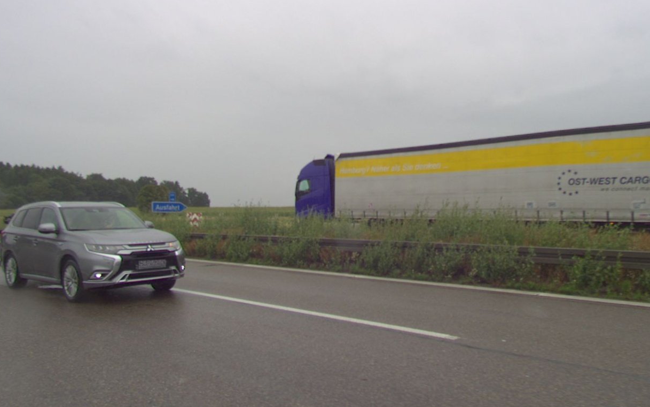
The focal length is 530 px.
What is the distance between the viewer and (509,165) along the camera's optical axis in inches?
728

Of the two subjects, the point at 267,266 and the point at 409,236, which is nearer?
the point at 409,236

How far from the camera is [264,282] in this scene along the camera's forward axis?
11.2m

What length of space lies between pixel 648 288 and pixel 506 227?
2.79 metres

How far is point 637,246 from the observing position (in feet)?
30.2

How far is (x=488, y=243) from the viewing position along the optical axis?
10.8 metres

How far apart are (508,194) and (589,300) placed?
10.2 metres

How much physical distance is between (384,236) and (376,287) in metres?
2.31

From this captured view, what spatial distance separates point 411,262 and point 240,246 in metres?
6.06

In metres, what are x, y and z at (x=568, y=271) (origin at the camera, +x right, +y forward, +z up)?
(4.43, 9.54, -1.20)

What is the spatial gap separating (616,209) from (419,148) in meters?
7.36

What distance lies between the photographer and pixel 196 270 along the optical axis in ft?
44.6

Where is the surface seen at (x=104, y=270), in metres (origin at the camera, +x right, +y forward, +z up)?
(-4.33, 10.67, -1.28)

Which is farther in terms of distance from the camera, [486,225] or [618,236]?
[486,225]

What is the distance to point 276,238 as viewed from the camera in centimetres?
1501

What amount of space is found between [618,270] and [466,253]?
2914 mm

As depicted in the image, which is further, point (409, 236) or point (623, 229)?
point (409, 236)

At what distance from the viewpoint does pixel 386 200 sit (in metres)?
22.1

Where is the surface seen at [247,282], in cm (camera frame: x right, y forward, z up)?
(-162, 1119, -159)

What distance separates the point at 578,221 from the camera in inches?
391

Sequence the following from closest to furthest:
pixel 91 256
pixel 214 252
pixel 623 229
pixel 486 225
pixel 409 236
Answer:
pixel 623 229, pixel 91 256, pixel 486 225, pixel 409 236, pixel 214 252

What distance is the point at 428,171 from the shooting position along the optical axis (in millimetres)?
20759

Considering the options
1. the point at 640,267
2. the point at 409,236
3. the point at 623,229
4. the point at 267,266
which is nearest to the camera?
the point at 640,267
